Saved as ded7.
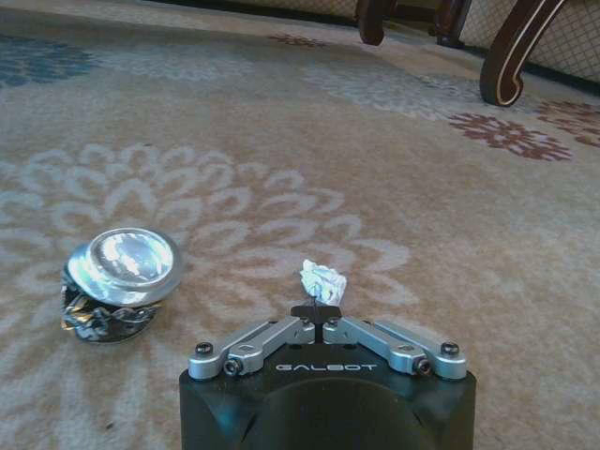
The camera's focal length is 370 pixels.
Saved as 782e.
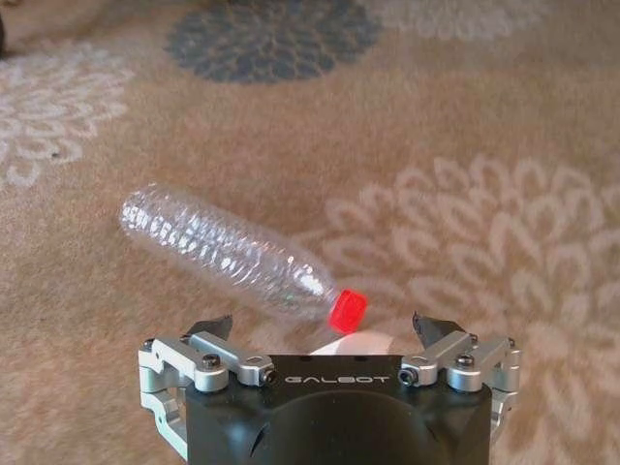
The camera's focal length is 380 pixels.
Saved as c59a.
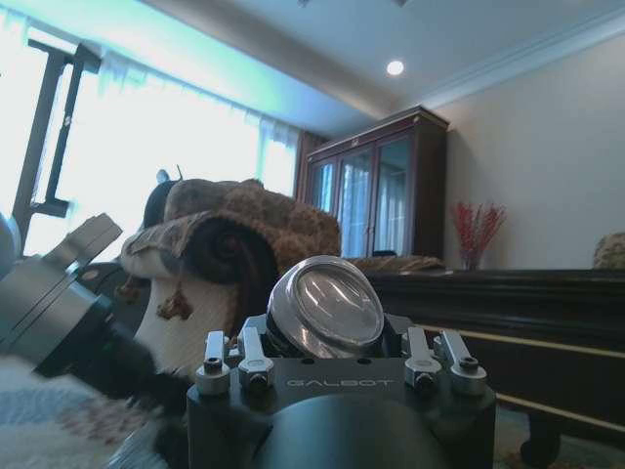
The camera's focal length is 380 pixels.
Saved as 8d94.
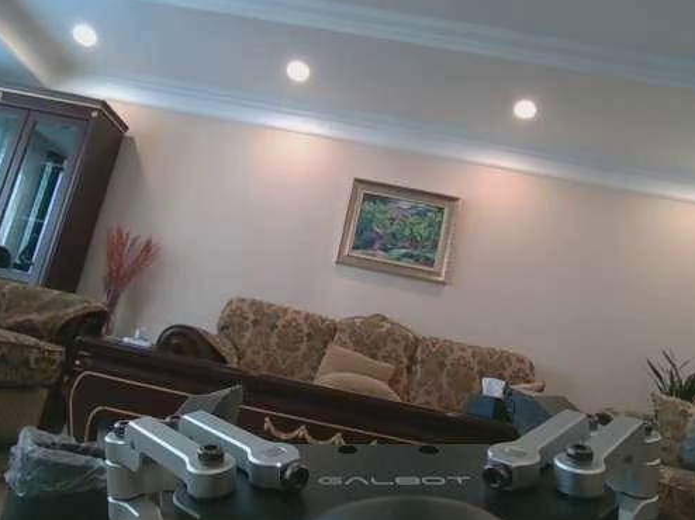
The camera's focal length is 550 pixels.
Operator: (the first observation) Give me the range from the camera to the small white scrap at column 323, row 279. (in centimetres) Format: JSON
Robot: {"answer_cm": 27.2}
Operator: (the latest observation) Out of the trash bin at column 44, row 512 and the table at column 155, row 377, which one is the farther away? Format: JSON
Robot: {"answer": "table"}
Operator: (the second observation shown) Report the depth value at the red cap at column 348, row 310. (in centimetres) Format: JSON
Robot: {"answer_cm": 27.6}
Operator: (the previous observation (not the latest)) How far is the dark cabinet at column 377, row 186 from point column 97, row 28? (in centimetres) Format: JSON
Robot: {"answer_cm": 262.8}
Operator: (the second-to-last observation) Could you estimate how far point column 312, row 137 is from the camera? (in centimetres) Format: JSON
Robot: {"answer_cm": 456.4}
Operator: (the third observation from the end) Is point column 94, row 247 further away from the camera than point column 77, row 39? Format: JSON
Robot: {"answer": false}
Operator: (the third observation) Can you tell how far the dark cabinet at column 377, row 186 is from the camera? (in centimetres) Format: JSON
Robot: {"answer_cm": 343.3}
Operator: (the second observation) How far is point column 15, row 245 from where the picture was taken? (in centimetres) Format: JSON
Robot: {"answer_cm": 38.1}
